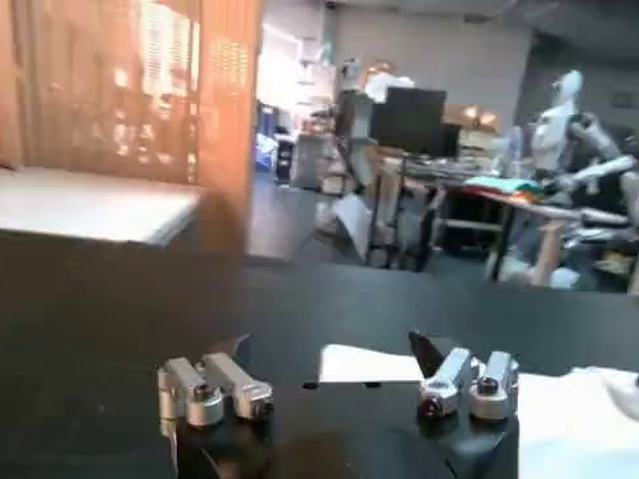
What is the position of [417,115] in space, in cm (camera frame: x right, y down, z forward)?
(51.9, -66.4, 230.3)

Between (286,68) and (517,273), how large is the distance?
16.837 ft

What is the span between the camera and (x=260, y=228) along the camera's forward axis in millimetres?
4087

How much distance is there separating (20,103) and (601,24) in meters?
7.441

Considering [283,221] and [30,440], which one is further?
[283,221]

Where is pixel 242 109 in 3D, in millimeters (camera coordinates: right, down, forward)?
(-186, -313, 1035)

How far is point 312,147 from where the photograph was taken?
644.6 cm

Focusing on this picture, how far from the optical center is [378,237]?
3647 millimetres

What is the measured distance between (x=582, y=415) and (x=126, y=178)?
116.7 cm

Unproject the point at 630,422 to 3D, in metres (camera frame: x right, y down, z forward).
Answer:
(0.229, 0.134, 0.318)

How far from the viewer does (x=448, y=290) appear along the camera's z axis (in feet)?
2.043

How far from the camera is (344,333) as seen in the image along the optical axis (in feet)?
1.504

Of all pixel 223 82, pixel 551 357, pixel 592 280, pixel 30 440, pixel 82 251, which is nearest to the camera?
pixel 30 440

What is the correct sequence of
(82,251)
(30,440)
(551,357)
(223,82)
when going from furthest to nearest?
(223,82), (82,251), (551,357), (30,440)

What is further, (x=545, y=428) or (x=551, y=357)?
(x=551, y=357)

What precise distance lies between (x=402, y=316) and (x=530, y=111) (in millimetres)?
7176

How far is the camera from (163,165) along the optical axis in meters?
1.271

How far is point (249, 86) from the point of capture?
100.4 centimetres

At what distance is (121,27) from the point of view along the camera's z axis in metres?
1.192

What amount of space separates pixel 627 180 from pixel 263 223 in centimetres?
302.7

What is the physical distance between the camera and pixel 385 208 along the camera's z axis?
369.9 cm

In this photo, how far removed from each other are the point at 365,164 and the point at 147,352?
3827 mm

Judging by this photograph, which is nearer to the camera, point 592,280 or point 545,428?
point 545,428
